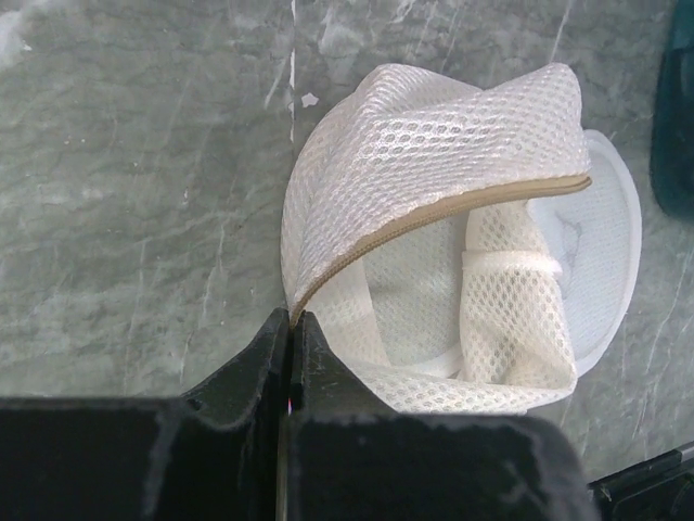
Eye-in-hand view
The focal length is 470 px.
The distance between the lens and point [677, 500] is 41 centimeters.
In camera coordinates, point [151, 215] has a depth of 19 centimeters.
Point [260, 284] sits 22 centimeters from the camera.
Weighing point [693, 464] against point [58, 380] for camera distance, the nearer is point [58, 380].
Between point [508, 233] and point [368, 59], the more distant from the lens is point [368, 59].
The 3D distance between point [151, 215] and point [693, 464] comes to 51 centimeters.
